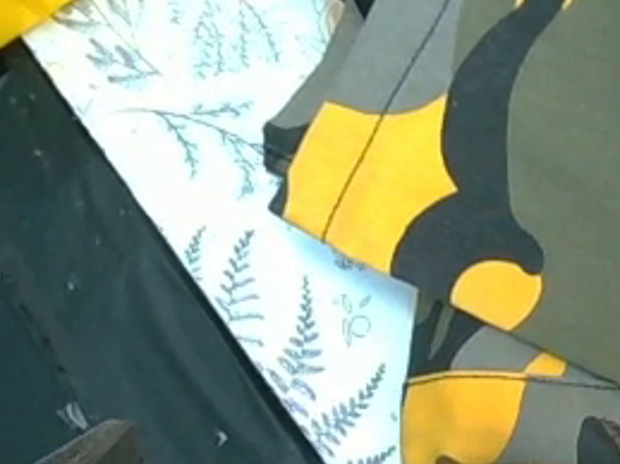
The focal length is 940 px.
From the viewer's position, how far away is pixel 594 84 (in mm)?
275

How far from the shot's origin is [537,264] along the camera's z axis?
0.270 meters

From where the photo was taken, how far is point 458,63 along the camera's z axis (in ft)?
0.958

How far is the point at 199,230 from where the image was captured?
1.171 feet

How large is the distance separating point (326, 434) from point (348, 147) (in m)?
0.098

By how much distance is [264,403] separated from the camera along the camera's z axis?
0.332 m

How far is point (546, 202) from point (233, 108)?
139mm

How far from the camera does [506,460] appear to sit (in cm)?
25.5

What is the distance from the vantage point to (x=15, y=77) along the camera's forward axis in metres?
0.414

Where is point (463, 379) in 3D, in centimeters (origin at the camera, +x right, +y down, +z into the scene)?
(4.4, 4.2, 26.5)

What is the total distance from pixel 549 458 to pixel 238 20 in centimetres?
21.0

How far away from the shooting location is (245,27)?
1.221 feet

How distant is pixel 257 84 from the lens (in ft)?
1.192

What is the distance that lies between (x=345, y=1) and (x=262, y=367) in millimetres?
129

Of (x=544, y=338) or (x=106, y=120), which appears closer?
(x=544, y=338)

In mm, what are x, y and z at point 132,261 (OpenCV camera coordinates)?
(-68, 12, 367)

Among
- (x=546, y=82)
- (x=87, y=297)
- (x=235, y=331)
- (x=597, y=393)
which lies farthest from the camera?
(x=87, y=297)

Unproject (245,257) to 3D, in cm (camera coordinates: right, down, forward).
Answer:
(-2.3, 1.0, 34.7)

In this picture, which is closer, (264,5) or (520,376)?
(520,376)

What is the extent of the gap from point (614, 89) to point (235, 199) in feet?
0.474

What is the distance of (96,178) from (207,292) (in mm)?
73

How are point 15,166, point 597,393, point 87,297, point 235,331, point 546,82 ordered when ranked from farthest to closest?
point 15,166 → point 87,297 → point 235,331 → point 546,82 → point 597,393
